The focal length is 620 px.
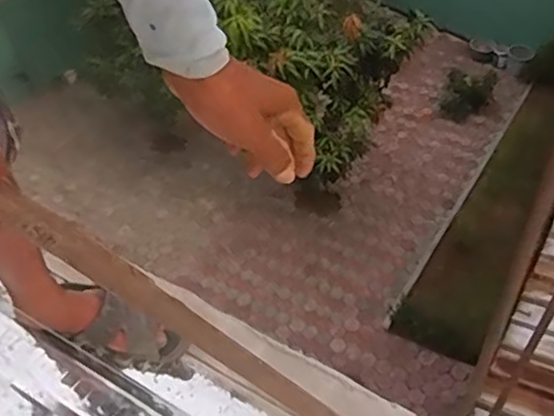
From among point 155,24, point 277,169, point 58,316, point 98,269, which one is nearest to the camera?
point 155,24

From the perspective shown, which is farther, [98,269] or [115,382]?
[115,382]

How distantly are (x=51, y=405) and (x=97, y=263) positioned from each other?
1.354 feet

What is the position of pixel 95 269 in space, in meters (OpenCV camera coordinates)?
(-0.170, 0.057, 0.607)

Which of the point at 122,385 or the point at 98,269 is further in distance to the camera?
the point at 122,385

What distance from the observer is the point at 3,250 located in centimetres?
91.9

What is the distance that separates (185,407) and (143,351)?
113 millimetres

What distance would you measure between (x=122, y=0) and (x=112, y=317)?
0.641 meters

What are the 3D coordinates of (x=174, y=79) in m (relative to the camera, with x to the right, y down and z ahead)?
(-0.077, -0.098, 0.475)

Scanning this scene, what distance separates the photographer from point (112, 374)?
0.960 meters

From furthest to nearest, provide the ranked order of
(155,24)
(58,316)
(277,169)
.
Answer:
(58,316) > (277,169) > (155,24)

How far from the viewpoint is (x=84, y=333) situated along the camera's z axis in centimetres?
97.7

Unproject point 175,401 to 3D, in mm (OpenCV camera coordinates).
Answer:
(-148, 285, 958)

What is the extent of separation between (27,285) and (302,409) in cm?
45.2

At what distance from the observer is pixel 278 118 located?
19.64 inches

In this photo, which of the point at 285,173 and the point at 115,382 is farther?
the point at 115,382

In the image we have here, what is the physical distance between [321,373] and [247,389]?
0.115 m

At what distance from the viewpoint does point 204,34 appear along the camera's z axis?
17.58 inches

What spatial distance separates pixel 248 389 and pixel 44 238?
491 millimetres

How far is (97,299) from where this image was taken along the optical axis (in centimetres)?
98.8

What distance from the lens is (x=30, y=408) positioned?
92.0 cm

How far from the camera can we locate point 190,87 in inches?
18.56

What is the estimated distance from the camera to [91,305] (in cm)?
97.8
